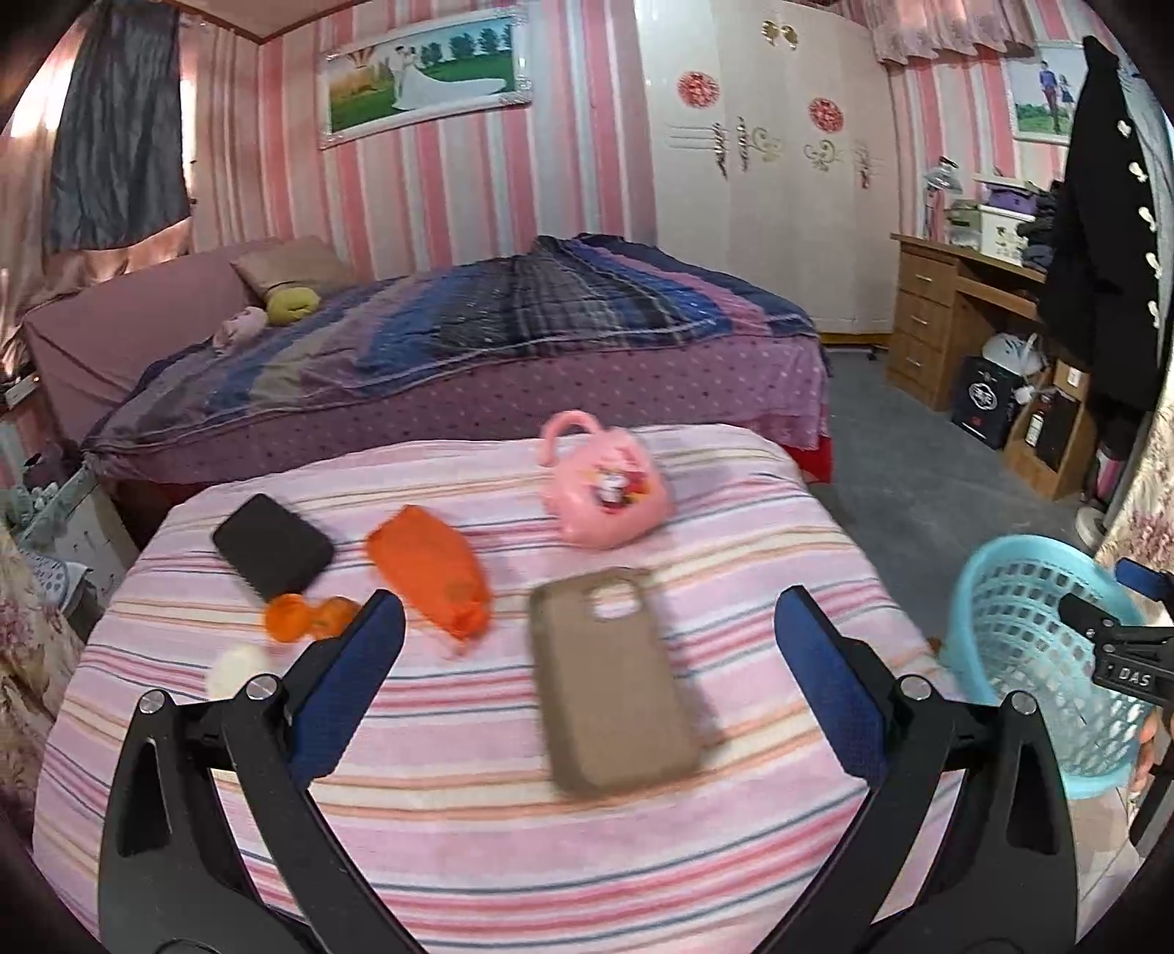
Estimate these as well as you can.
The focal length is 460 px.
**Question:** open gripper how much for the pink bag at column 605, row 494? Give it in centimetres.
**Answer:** 7.9

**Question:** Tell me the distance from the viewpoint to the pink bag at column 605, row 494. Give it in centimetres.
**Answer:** 29.4

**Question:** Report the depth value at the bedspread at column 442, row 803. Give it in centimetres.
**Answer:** 17.1

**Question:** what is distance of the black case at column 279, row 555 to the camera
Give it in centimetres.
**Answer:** 31.5

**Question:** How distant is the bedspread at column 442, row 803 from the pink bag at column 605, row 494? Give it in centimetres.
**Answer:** 21.0

